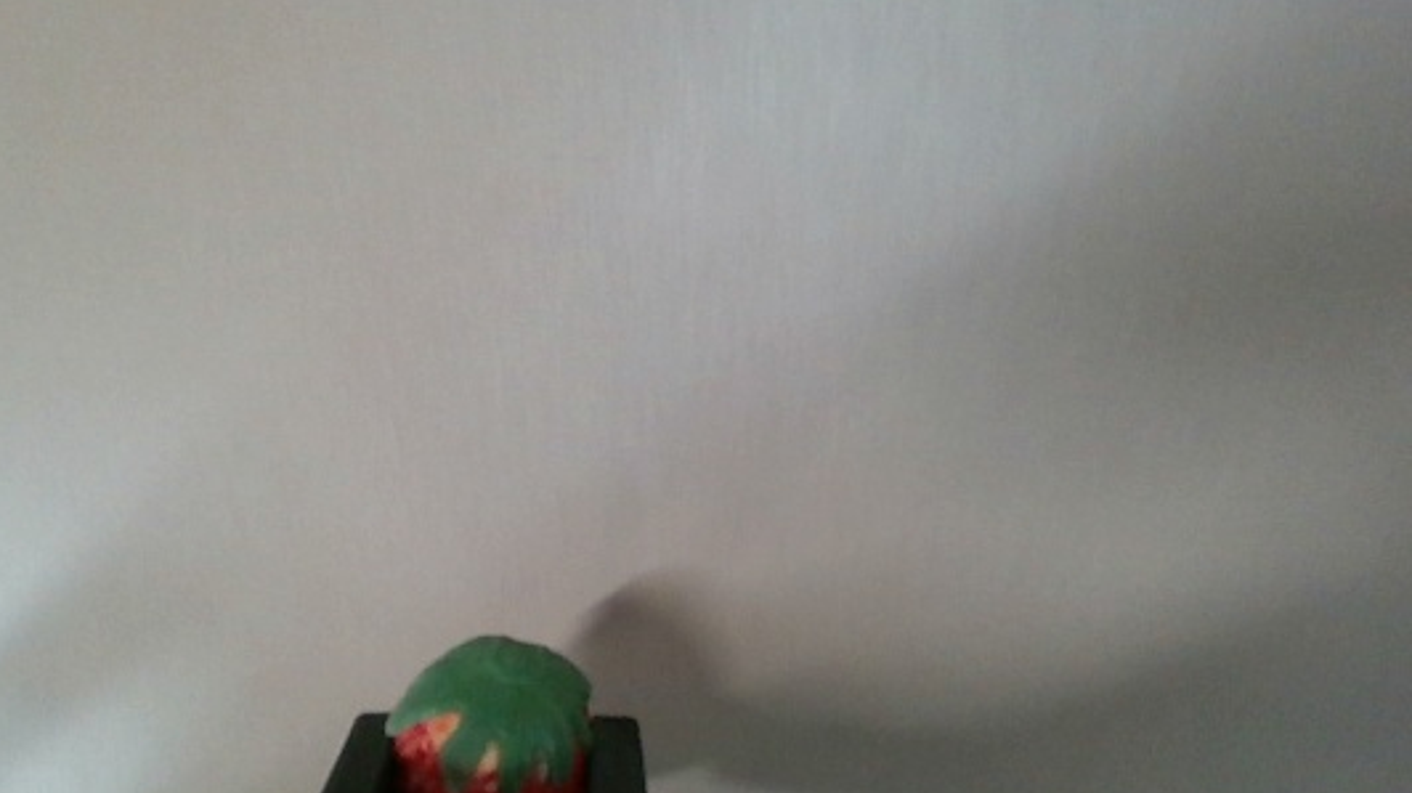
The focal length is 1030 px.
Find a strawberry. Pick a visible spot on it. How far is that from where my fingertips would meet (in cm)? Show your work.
Where the fingertips would meet: pixel (501, 778), depth ≈ 16.4 cm
Strawberry: pixel (489, 730), depth ≈ 13.8 cm
Ahead = object depth − fingertip depth = 13.8 − 16.4 = -2.6 cm
Right of the fingertips ≈ 0.0 cm
Down from the fingertips ≈ -1.6 cm
Total distance = √(ahead² + right² + down²) = √((-2.6)² + 0.0² + (-1.6)²) = 3.1 cm
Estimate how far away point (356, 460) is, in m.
0.196
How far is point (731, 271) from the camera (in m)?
0.151
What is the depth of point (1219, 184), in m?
0.119
